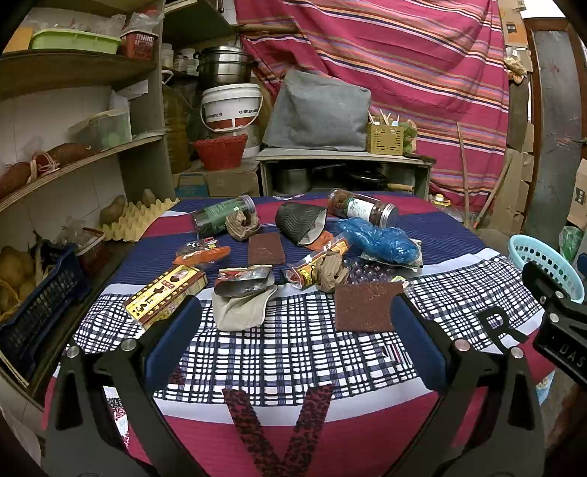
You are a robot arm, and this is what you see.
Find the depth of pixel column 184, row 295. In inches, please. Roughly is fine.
11 inches
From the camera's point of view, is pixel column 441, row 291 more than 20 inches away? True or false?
false
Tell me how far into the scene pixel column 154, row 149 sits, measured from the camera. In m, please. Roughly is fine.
0.72 meters
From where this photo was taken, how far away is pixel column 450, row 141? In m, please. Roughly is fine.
1.16 meters
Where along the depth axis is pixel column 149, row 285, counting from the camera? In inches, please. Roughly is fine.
11 inches
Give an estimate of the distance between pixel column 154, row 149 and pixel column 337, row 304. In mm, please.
849 millimeters
